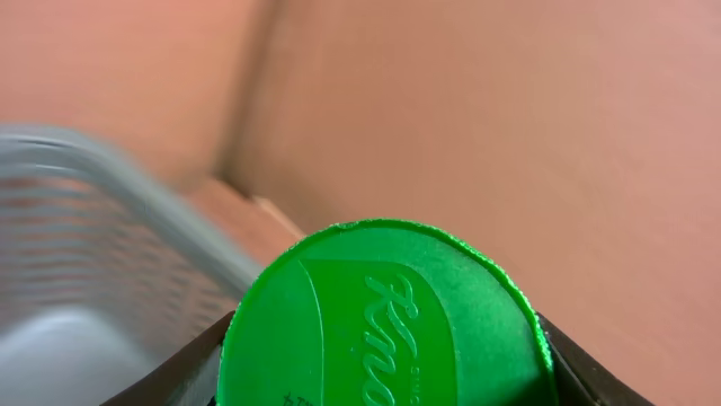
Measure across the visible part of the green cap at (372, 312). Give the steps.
Real size ≈ 5.7 cm
Edge pixels: (237, 312), (533, 312)
Size in the image = 533 - 237 = 296 px
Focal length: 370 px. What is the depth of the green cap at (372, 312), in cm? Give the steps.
Depth = focal length × real size / size in the image = 370 × 5.7 / 296 = 7.1 cm
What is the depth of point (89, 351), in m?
0.419
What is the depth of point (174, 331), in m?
0.380
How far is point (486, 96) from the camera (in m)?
0.432
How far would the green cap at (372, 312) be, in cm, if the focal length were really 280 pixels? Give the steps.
Depth = focal length × real size / size in the image = 280 × 5.7 / 296 = 5.4 cm
